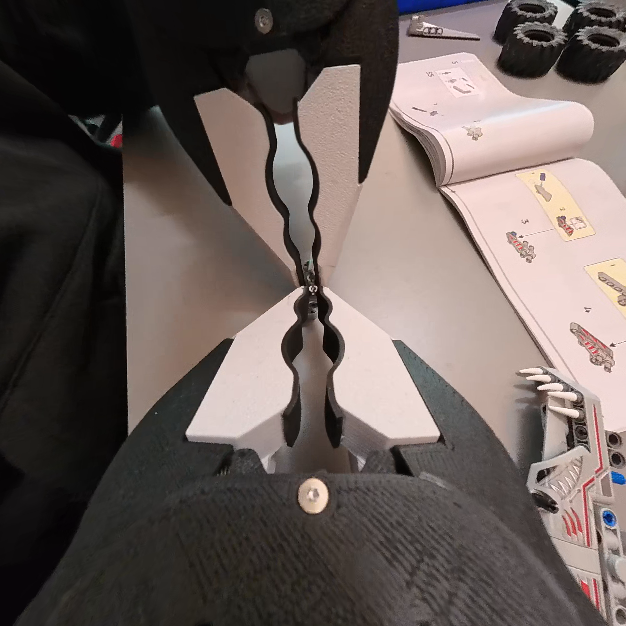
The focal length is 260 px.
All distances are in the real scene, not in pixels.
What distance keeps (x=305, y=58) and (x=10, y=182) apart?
174 millimetres

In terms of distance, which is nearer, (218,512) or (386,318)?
(218,512)

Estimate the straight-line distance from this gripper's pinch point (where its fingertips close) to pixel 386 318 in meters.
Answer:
0.056

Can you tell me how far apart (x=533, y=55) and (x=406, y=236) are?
0.865 ft

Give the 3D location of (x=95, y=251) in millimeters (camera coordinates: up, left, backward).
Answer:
(41, 144, -174)

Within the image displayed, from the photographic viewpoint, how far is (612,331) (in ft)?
0.540

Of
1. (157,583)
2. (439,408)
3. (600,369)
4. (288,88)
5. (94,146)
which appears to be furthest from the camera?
(94,146)

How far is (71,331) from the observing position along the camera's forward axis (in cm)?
14.8

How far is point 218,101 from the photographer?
4.01 inches

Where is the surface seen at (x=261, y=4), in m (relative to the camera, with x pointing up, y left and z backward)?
(0.099, 0.016, -0.084)

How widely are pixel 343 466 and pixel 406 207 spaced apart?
0.192 m

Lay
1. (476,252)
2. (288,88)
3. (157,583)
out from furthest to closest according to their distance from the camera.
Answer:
1. (476,252)
2. (288,88)
3. (157,583)

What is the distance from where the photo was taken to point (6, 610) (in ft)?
0.612

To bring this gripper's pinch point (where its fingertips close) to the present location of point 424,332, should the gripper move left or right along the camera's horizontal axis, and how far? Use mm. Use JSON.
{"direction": "right", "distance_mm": 72}

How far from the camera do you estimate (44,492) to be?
0.145m

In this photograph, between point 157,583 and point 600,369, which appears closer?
point 157,583

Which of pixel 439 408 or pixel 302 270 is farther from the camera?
pixel 302 270

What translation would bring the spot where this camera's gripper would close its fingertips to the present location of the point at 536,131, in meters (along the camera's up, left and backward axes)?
(0.130, -0.178, -0.056)

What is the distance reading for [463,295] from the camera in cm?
17.9

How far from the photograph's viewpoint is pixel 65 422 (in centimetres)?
14.1

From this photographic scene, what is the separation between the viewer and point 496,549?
0.142 feet

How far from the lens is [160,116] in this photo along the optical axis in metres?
0.270

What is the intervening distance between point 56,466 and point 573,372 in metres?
0.294

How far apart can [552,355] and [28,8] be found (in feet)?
1.301

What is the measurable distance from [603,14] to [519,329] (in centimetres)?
41.1

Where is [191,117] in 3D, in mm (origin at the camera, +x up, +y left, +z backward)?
(77, 48, -104)

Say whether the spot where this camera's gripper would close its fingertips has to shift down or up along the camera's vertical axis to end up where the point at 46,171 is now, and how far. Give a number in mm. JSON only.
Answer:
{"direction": "up", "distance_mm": 75}
